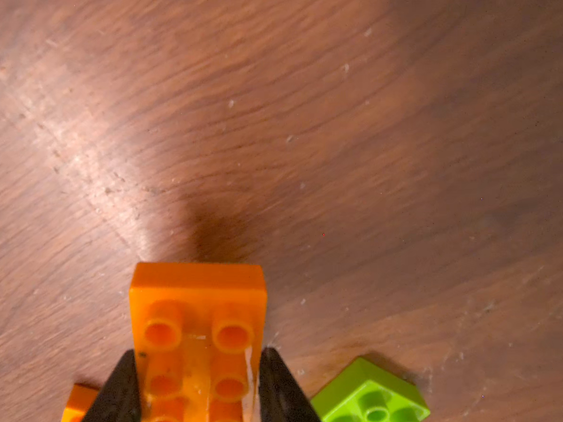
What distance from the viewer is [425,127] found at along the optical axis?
9.9cm

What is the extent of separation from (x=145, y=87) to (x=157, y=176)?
0.078 feet

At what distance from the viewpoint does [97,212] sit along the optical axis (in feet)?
0.29

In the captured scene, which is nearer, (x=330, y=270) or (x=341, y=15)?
(x=341, y=15)

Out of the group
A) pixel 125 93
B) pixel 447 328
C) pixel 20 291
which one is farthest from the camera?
pixel 447 328

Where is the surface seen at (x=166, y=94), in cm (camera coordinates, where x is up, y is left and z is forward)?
(2.9, 3.1, 7.9)

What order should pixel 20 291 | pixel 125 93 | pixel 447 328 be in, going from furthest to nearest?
pixel 447 328, pixel 20 291, pixel 125 93

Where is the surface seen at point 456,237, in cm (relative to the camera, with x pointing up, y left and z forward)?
(-0.7, -5.3, 11.8)

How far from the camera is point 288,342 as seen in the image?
0.420 ft

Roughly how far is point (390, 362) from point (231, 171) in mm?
97

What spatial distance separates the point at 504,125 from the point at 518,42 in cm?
2.0

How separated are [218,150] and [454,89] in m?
0.06

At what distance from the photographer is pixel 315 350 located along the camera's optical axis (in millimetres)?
132

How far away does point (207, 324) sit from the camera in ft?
0.27

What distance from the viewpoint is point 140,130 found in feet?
0.27

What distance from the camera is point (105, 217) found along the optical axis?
9.1 centimetres

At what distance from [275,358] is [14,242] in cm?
8.9

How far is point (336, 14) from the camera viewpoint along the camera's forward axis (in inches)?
3.18

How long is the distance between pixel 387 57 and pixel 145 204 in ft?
0.25

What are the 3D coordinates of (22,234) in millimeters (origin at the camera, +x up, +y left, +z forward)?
(-8, 84, 88)

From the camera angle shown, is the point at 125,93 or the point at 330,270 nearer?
the point at 125,93

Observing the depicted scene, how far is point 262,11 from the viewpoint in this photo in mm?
76

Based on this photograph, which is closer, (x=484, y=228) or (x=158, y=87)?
(x=158, y=87)
